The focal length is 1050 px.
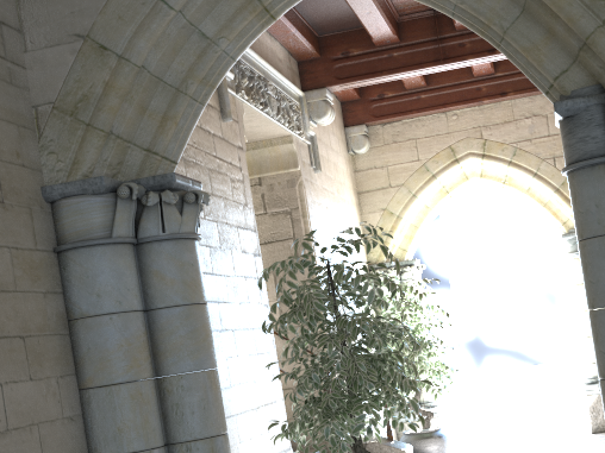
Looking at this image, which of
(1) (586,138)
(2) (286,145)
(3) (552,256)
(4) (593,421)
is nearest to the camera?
(1) (586,138)

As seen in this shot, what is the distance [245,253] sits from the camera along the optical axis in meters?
5.73

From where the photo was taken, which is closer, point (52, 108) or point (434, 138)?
point (52, 108)

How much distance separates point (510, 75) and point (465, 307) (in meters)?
2.85

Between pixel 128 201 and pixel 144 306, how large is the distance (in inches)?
14.1

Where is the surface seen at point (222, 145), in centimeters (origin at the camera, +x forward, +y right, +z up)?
(568, -41, 42)

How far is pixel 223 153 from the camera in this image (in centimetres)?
567

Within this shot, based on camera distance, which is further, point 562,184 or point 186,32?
point 562,184

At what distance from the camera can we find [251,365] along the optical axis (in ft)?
17.9

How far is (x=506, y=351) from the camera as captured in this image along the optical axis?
10728 millimetres

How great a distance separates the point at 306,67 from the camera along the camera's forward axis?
7835 millimetres

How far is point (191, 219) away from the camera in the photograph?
3.75 meters

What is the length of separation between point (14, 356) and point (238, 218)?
2.58 metres

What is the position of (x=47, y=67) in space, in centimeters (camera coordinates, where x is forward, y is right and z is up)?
(368, -83, 52)

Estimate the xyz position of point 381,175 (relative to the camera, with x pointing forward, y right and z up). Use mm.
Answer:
(9291, 694, 445)

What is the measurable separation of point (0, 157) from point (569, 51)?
1.81m

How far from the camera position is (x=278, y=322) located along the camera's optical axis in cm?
510

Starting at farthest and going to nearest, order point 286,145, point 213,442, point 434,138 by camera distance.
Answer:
point 434,138 → point 286,145 → point 213,442

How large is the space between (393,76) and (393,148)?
1606mm

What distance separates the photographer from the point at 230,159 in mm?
5774

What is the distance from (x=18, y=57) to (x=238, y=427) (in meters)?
2.16

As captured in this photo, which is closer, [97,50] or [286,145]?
[97,50]

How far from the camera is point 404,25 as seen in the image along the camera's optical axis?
7.68m
